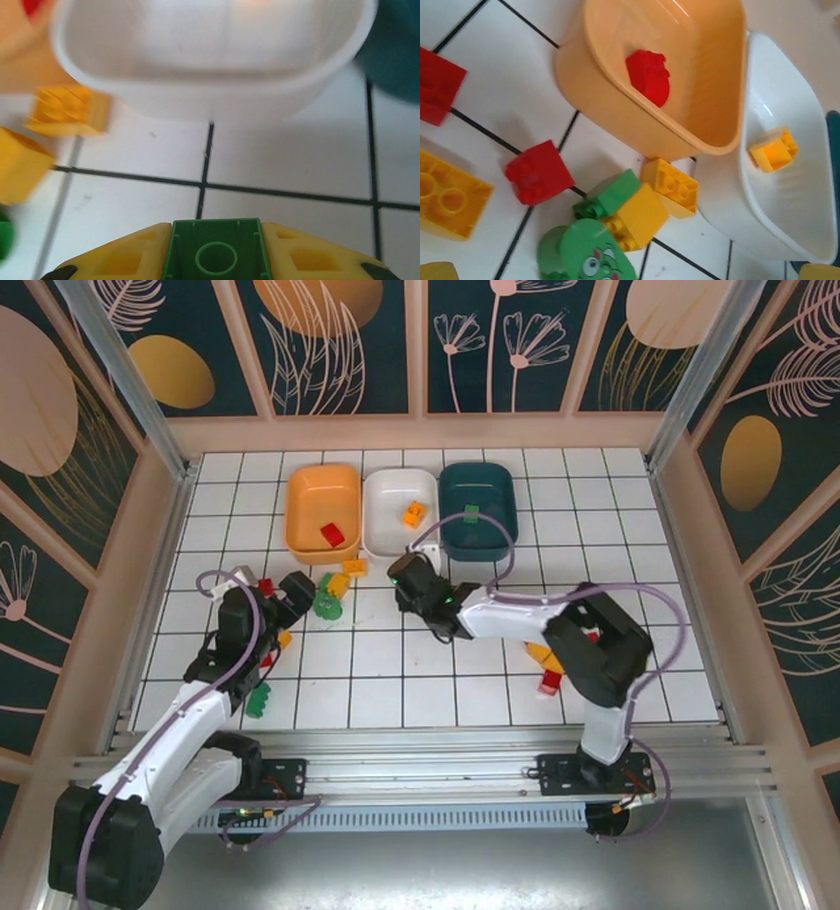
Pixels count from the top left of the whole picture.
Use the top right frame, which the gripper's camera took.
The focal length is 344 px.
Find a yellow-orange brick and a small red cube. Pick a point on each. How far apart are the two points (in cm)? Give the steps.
Yellow-orange brick: pixel (774, 148), depth ≈ 38.0 cm
Small red cube: pixel (537, 172), depth ≈ 19.7 cm
Gap in the image plane ≈ 21.9 cm
Depth gap = 38.0 − 19.7 = 18.3 cm
Distance = √(gap in the image plane² + depth gap²) = √(21.9² + 18.3²) = 28.5 cm
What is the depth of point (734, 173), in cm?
27.7
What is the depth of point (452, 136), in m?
0.203
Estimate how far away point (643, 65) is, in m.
0.302
